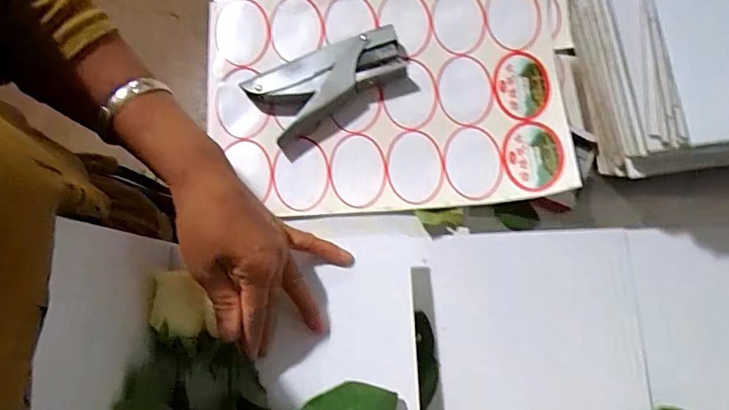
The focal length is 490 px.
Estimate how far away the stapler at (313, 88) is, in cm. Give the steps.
Endpoints: (250, 99), (394, 27)
Actual size ≈ 15.5 cm
Size in pixels = √((394 − 250)² + (99 − 27)²) = 161 px
Depth = focal length × actual size ÷ size in pixels = 490 × 15.5 ÷ 161 = 47.2 cm
